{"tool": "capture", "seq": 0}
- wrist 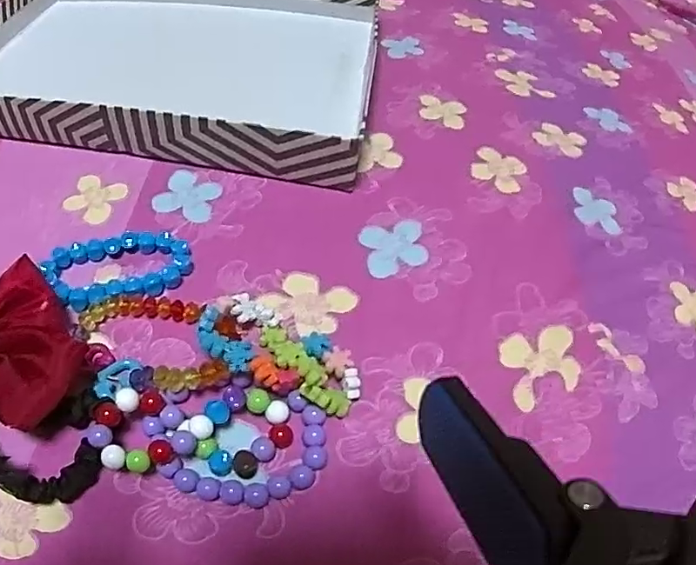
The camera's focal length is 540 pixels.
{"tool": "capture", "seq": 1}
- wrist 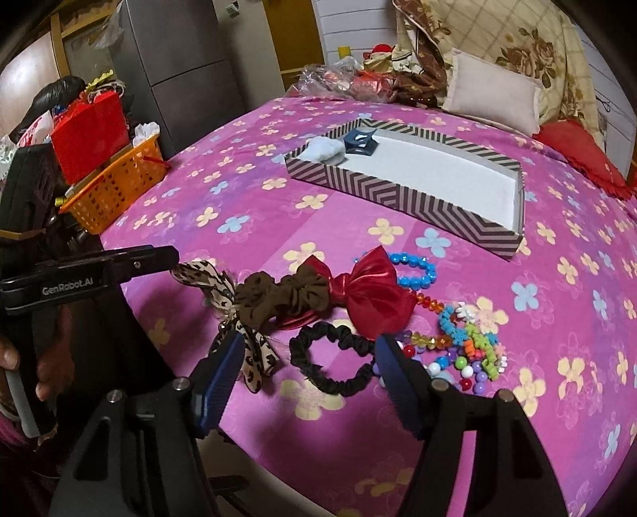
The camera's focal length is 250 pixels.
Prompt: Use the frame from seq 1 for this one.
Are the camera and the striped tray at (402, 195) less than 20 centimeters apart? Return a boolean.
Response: False

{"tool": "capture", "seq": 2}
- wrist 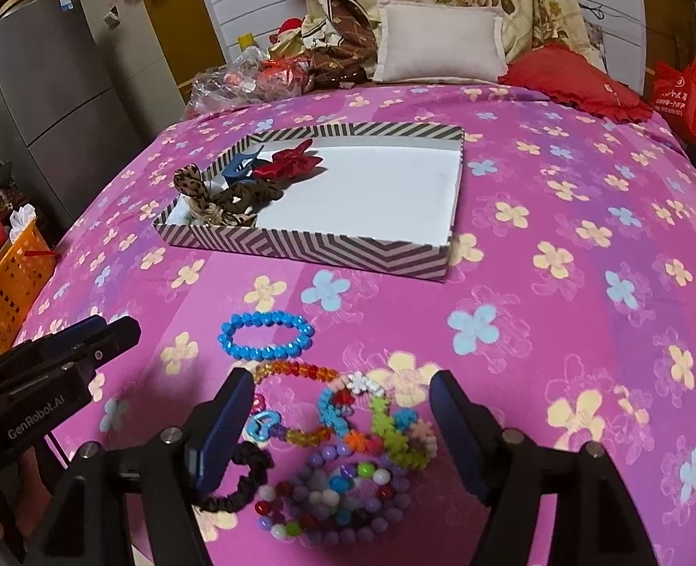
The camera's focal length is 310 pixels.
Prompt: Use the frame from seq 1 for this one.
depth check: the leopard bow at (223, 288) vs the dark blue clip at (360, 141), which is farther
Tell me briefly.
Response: The dark blue clip, I'd say.

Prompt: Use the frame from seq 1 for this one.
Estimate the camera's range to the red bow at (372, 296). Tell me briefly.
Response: Roughly 17.9 centimeters from the viewpoint.

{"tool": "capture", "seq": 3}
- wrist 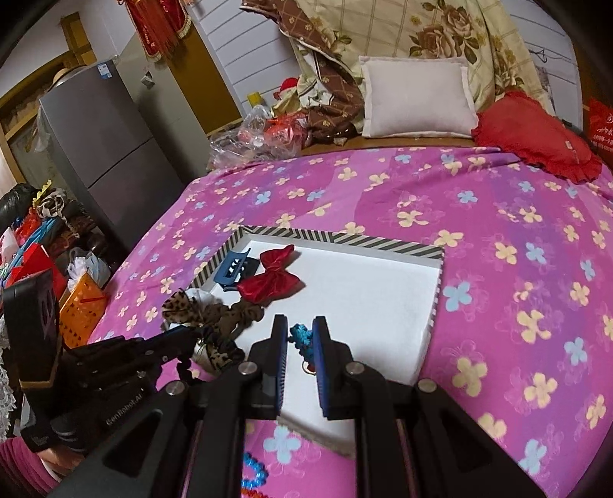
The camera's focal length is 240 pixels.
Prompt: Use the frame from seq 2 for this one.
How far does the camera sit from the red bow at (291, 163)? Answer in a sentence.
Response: The depth is 34.9 centimeters.

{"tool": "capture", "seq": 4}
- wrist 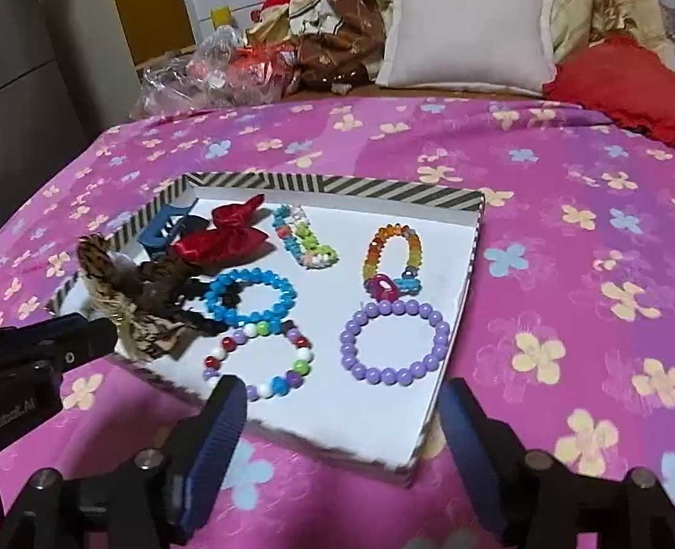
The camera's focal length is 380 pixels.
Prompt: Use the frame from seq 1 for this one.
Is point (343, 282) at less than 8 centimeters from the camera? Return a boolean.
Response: False

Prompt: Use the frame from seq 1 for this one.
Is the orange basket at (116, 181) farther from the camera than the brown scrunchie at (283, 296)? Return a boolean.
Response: True

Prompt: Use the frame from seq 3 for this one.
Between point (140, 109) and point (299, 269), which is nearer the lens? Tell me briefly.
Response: Closer: point (299, 269)

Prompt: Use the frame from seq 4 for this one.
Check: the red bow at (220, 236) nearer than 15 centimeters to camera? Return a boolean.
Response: False

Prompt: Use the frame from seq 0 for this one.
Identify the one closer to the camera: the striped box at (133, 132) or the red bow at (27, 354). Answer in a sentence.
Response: The red bow is closer.

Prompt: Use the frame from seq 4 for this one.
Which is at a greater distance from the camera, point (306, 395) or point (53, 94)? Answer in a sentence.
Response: It would be point (53, 94).

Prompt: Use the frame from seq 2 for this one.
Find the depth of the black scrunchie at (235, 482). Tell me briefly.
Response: Roughly 14.9 centimeters from the viewpoint.

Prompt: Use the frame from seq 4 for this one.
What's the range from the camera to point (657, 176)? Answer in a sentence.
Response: Point (657, 176) sits about 33.3 centimeters away.

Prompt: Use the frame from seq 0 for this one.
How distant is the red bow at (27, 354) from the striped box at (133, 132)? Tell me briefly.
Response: Looks like 14.8 centimeters.

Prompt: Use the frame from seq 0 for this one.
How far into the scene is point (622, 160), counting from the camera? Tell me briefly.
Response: 35.1 centimeters or so.

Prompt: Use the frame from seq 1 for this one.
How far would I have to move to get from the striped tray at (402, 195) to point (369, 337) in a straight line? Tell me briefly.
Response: Looks like 16.2 centimeters.

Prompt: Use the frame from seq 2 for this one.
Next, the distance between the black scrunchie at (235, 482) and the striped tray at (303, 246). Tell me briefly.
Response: Straight line: 17.9 centimeters.

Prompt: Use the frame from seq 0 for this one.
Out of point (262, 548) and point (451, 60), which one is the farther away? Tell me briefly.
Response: point (451, 60)

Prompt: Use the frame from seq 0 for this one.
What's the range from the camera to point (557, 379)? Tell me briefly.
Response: 23.7 centimeters.

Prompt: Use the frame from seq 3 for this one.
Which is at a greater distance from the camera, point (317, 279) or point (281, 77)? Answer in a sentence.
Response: Point (281, 77) is farther.

